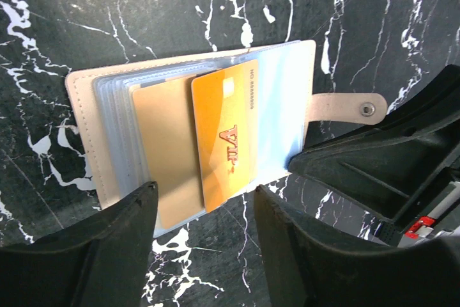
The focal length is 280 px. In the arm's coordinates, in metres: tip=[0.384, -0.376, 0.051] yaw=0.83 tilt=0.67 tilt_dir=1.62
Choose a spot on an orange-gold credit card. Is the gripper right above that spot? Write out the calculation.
Orange-gold credit card: pixel (225, 105)
Spot straight below the gripper: (188, 174)
Error right in the image ~ 0.023 m
Error up in the image ~ 0.040 m
Image right, in the arm's axes = (cos(yaw), sin(yaw)) = (cos(0.83), sin(0.83)) = (0.675, 0.738)
Image up, in the arm's axes = (-sin(yaw), cos(yaw)) = (-0.738, 0.675)
Move = error right * image right + error up * image up = 0.023 * (0.675, 0.738) + 0.040 * (-0.738, 0.675) = (-0.014, 0.044) m
Goal = tip + move = (0.384, -0.376) + (-0.014, 0.044) = (0.370, -0.332) m
Length of the move = sqrt((-0.014)**2 + 0.044**2) = 0.046 m
Lined up (within 0.02 m)? 0.046 >= 0.02, so no
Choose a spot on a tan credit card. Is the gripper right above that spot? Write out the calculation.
Tan credit card: pixel (163, 100)
Spot straight below the gripper: (188, 174)
Error right in the image ~ -0.014 m
Error up in the image ~ 0.047 m
Image right, in the arm's axes = (cos(yaw), sin(yaw)) = (cos(0.83), sin(0.83)) = (0.675, 0.738)
Image up, in the arm's axes = (-sin(yaw), cos(yaw)) = (-0.738, 0.675)
Move = error right * image right + error up * image up = -0.014 * (0.675, 0.738) + 0.047 * (-0.738, 0.675) = (-0.044, 0.021) m
Goal = tip + move = (0.384, -0.376) + (-0.044, 0.021) = (0.340, -0.355) m
Length of the move = sqrt((-0.044)**2 + 0.021**2) = 0.049 m
Lined up (within 0.02 m)? 0.049 >= 0.02, so no
